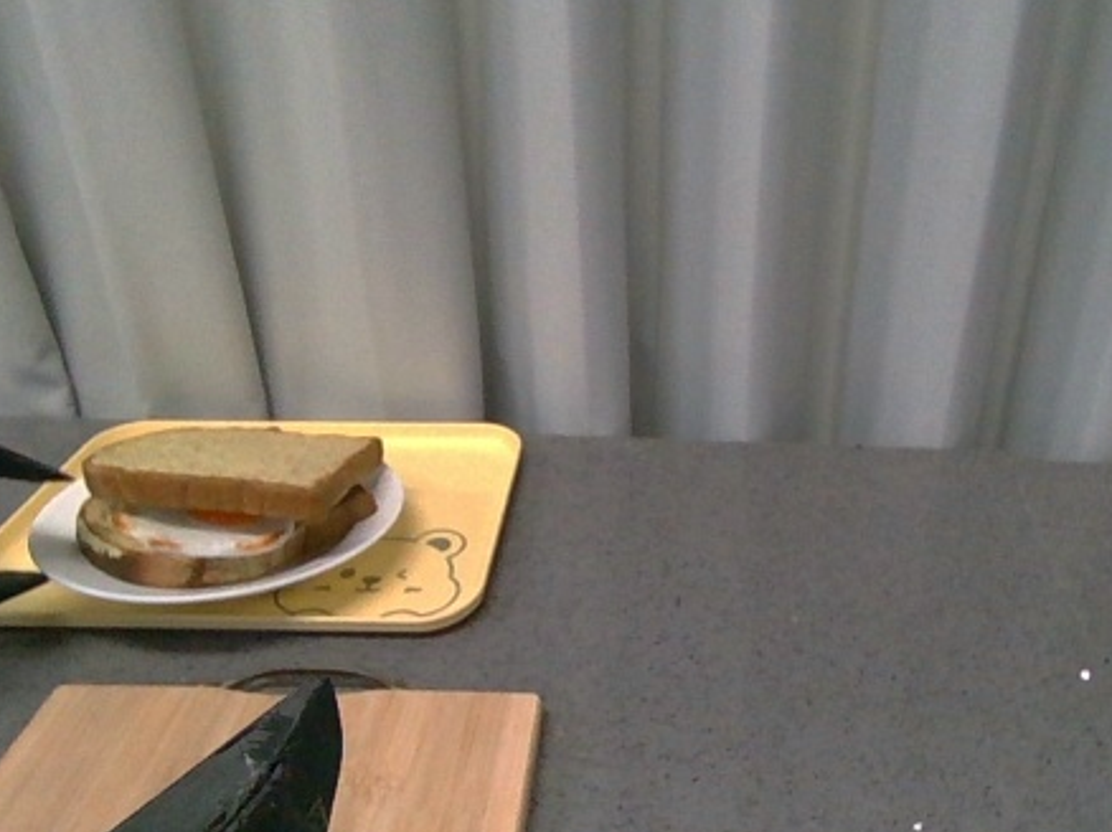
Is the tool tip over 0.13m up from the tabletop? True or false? true
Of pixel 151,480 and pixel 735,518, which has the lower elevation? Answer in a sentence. Pixel 735,518 is lower.
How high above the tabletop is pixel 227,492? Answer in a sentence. It's 0.074m up.
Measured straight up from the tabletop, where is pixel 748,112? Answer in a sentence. Its height is 0.235m.
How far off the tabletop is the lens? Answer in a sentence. The camera is at 0.345m.
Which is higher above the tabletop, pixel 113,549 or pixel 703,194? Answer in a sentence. It's pixel 703,194.
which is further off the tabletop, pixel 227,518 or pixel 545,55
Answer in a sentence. It's pixel 545,55.
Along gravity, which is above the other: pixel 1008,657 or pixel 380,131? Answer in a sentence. It's pixel 380,131.
